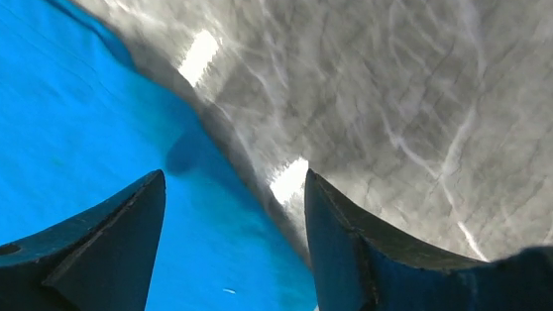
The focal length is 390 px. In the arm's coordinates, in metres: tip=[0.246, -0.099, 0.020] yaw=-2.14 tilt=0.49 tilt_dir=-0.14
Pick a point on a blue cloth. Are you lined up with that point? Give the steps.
Blue cloth: pixel (39, 125)
Spot straight below the gripper: (241, 165)
Offset right in the picture ≈ -0.092 m
Offset up in the picture ≈ 0.010 m
Picture right, in the arm's axes = (cos(yaw), sin(yaw)) = (cos(-2.14), sin(-2.14)) = (-0.539, -0.842)
Picture up, in the arm's axes = (-sin(yaw), cos(yaw)) = (0.842, -0.539)
Move = offset right · picture right + offset up · picture up = -0.092 · (-0.539, -0.842) + 0.010 · (0.842, -0.539) = (0.058, 0.072) m
Goal = tip + move = (0.246, -0.099) + (0.058, 0.072) = (0.304, -0.027) m
Length of the move = √(0.058² + 0.072²) = 0.092 m
Lined up (within 0.02 m)? 0.092 ≥ 0.02, so no
